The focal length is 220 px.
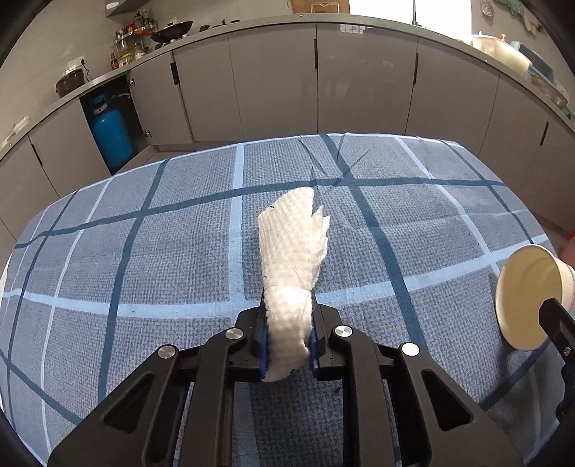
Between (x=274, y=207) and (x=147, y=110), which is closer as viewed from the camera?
(x=274, y=207)

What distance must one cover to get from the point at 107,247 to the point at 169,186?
9.5cm

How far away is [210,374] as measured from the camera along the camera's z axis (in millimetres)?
55

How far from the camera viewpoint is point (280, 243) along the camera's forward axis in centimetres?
10.8

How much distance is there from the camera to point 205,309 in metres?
0.125

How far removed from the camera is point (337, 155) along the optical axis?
8.82 inches

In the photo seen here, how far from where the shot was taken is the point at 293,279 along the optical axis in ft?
0.313

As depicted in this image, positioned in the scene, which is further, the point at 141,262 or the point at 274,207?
the point at 141,262

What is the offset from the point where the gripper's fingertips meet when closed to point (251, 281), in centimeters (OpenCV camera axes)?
(-2.1, -0.7, 0.4)

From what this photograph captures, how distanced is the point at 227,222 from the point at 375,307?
0.123 metres

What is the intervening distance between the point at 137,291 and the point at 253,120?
1.138 m

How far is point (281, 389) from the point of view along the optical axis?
0.308 ft

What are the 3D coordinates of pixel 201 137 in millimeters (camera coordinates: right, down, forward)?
(-531, -625, 1245)

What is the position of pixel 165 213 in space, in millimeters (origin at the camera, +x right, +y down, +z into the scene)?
(-113, -21, 187)

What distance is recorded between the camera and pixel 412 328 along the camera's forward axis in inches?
4.31

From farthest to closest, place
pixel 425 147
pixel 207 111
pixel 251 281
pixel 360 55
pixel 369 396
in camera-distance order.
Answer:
pixel 207 111 > pixel 360 55 > pixel 425 147 > pixel 251 281 > pixel 369 396

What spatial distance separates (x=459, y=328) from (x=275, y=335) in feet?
0.399

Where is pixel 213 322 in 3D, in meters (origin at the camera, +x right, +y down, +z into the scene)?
(-0.042, 0.051, 0.119)

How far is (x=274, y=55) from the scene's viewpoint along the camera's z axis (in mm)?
758

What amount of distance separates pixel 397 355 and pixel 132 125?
6.200 ft

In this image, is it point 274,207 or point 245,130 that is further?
point 245,130

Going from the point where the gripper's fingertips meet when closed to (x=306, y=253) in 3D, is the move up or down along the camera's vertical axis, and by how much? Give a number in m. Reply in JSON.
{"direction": "up", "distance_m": 0.027}

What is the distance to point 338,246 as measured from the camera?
14.9cm

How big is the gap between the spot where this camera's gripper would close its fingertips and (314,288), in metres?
0.019

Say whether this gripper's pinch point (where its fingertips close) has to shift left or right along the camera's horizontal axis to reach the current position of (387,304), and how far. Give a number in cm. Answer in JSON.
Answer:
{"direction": "right", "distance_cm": 6.3}

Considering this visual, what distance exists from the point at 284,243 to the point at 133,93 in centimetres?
174.1

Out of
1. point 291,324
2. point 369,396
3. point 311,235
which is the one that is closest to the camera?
point 369,396
